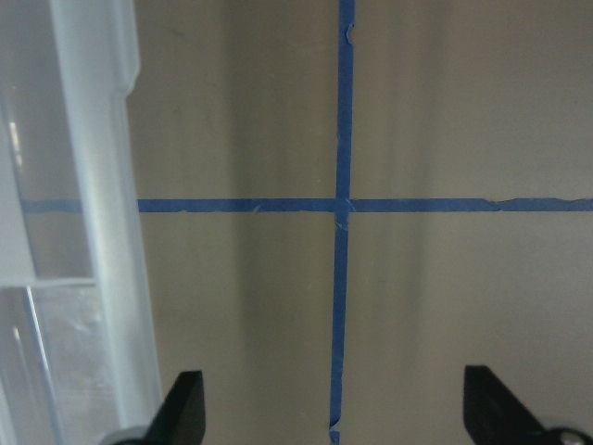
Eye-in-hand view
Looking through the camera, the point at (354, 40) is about 27.8 centimetres away.
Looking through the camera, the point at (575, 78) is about 28.7 centimetres away.
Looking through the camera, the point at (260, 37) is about 27.7 centimetres away.
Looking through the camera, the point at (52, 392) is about 36.1 centimetres away.
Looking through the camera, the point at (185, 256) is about 32.4 centimetres away.
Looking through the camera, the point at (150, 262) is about 32.5 centimetres away.
